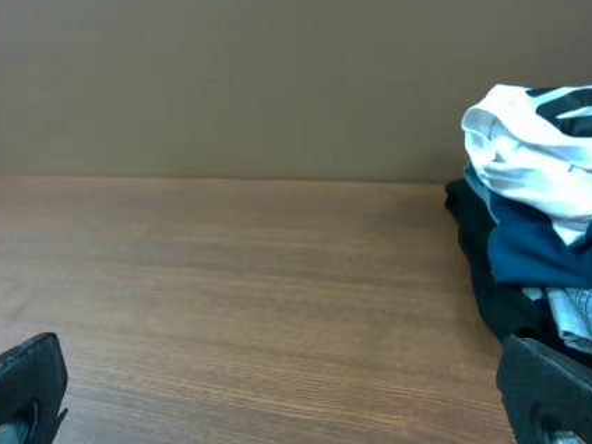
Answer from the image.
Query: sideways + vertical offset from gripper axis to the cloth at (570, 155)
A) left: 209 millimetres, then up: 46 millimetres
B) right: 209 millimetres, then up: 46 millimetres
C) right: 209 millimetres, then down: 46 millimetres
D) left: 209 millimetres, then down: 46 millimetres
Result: C
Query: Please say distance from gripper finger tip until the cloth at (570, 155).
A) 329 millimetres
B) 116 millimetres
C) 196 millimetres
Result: A
